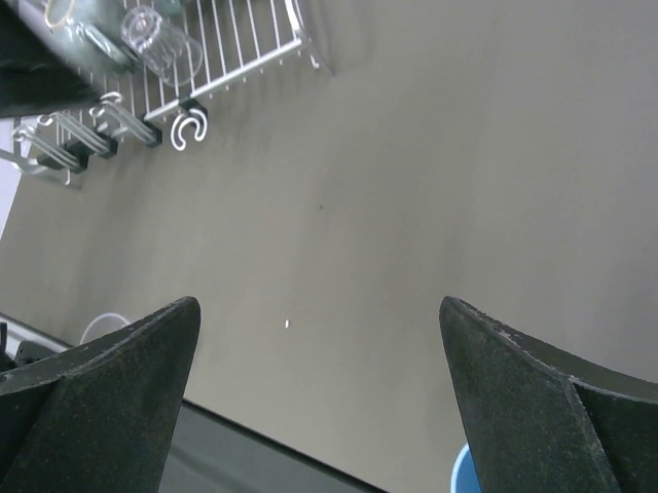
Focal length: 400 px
Operator: distance from camera to the surface at (204, 240)? Measure in centimeters. Leave out the unit.
Robot: 50
Operator: Guess how far the surface at (291, 178) is from the lens. Measure in centimeters. Leave out the unit.
Robot: 46
Operator: Distance of the surface at (438, 469) from the lens? Measure in centimeters. Leave out the unit.
Robot: 36
Operator: Answer this for the image: the surface at (478, 361) closer to the camera than the surface at (302, 305)? Write 1 for yes and 0 for no.
Robot: 1
Operator: Where along the depth axis is the surface at (311, 175), counting from the camera? Measure in centimeters. Leave out the unit.
Robot: 45
